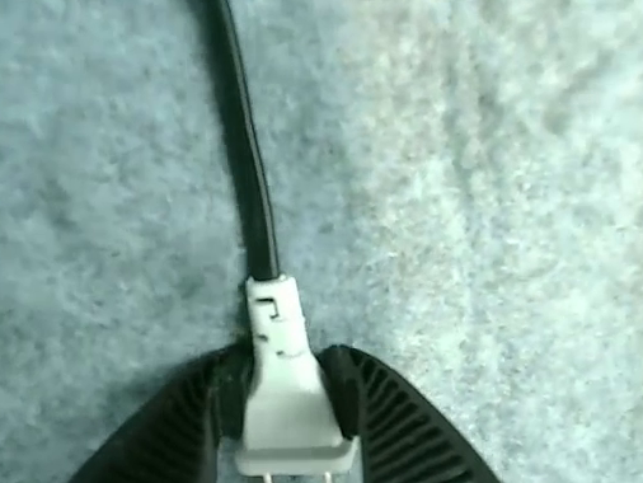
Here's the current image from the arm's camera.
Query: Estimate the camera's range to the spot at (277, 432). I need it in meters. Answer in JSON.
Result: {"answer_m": 0.122}
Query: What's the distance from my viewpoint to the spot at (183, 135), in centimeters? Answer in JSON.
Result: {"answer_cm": 12.4}
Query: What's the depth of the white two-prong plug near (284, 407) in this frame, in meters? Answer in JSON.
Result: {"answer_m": 0.121}
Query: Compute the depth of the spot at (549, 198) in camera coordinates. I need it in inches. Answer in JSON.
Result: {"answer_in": 5.5}
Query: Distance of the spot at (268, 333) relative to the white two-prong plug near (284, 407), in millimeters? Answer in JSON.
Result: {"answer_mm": 16}
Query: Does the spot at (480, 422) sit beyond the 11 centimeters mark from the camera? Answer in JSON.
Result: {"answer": true}
